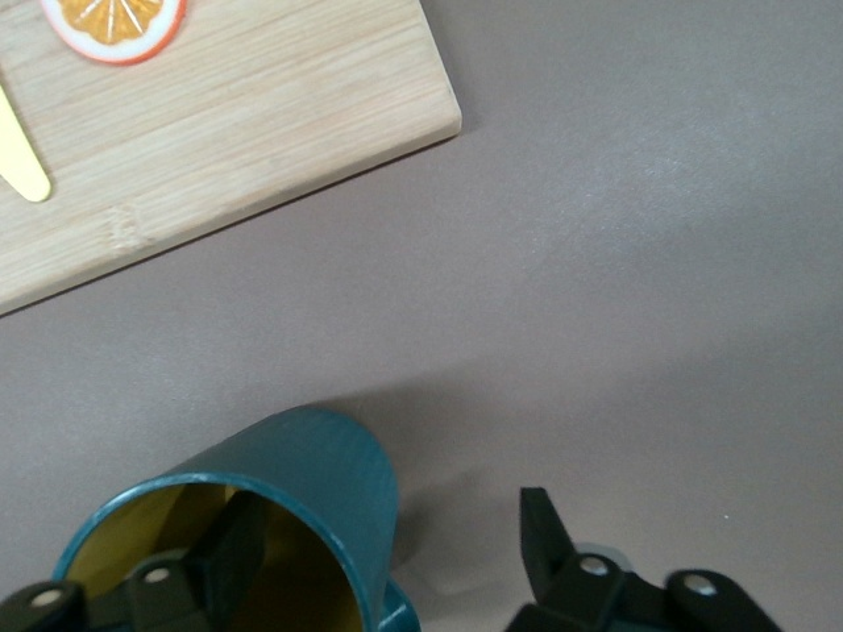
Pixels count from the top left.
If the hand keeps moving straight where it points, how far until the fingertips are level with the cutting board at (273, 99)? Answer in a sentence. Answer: The forward offset of the cutting board from the gripper's fingertips along the gripper's axis is 5.1 cm.
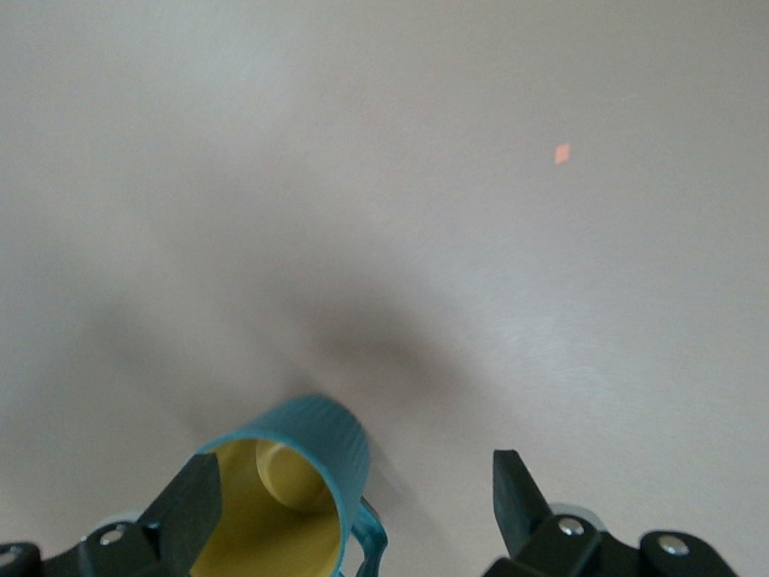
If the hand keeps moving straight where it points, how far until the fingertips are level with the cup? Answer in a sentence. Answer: The forward offset of the cup from the gripper's fingertips along the gripper's axis is 11.4 cm.
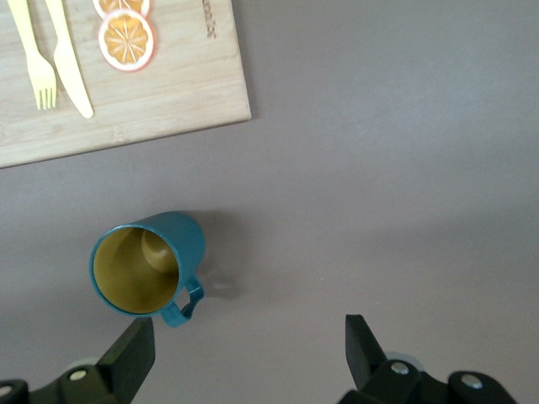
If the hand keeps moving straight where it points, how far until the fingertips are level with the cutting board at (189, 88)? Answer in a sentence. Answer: The forward offset of the cutting board from the gripper's fingertips along the gripper's axis is 19.0 cm.
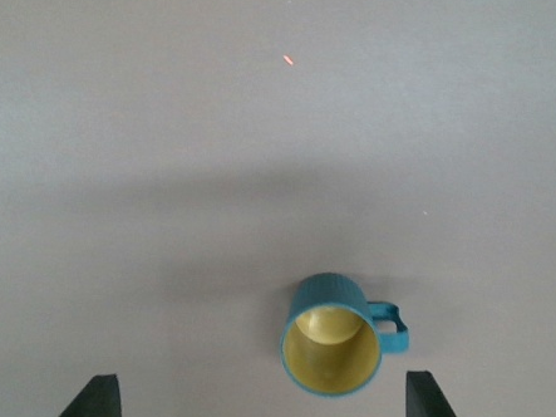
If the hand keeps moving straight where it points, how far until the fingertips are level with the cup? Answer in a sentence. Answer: The forward offset of the cup from the gripper's fingertips along the gripper's axis is 30.3 cm.
